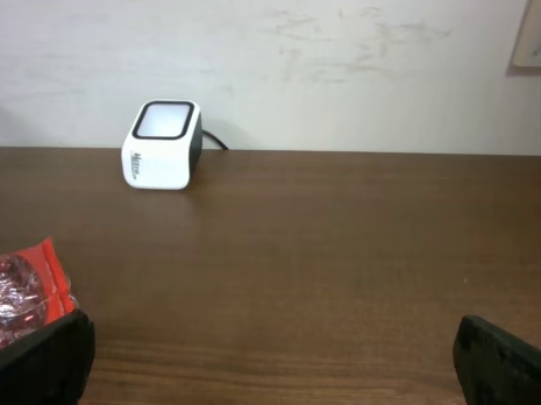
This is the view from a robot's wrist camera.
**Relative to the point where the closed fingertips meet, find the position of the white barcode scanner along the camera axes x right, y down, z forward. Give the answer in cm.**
(-14.3, -8.8, 39.1)

